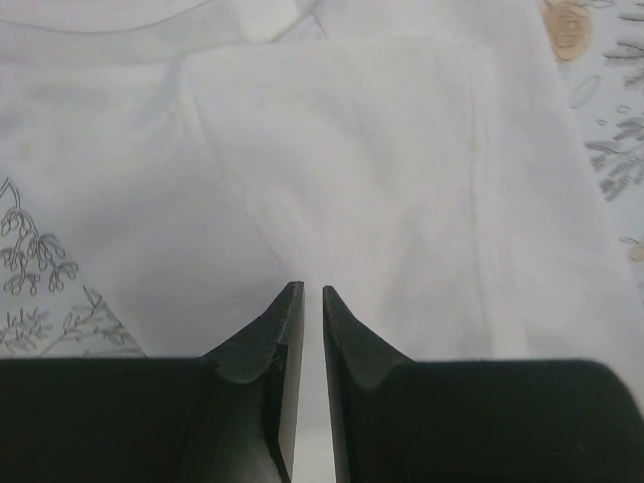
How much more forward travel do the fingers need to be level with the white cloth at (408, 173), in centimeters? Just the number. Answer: 6.3
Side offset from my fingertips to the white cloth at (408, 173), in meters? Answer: right 0.045
